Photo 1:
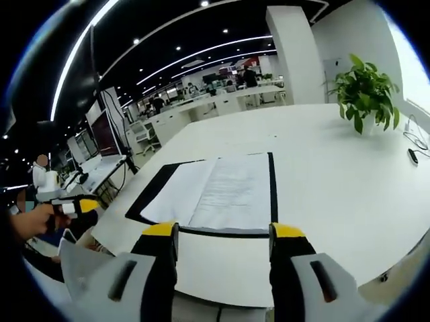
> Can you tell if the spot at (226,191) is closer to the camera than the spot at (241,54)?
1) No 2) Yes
2) Yes
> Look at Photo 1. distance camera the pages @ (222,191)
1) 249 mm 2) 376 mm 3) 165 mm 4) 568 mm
2) 376 mm
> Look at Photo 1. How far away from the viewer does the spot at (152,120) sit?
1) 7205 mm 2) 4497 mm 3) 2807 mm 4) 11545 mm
3) 2807 mm
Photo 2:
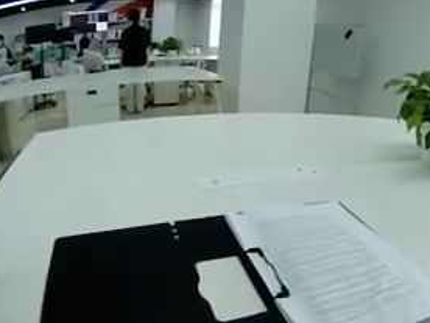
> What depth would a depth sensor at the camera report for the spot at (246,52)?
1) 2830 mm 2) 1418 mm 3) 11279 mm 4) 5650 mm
1) 2830 mm
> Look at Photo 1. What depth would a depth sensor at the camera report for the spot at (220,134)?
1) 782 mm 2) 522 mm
1) 782 mm
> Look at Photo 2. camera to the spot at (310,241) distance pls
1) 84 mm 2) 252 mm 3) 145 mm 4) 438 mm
4) 438 mm
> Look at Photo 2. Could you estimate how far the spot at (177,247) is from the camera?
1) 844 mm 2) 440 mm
2) 440 mm
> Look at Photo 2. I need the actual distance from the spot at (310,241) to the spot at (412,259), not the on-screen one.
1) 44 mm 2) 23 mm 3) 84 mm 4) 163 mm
4) 163 mm
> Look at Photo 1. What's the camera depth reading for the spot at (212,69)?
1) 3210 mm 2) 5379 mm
2) 5379 mm
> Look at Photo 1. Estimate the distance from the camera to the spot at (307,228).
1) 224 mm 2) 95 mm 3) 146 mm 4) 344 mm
1) 224 mm
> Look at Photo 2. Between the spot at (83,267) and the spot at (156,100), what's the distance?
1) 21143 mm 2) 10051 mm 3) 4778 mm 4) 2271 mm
3) 4778 mm
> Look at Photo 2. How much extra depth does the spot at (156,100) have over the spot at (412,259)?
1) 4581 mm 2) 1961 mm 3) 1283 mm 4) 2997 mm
1) 4581 mm
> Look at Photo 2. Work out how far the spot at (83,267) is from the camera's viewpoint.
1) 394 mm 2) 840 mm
1) 394 mm
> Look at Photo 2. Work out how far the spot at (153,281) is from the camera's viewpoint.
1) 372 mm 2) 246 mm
1) 372 mm
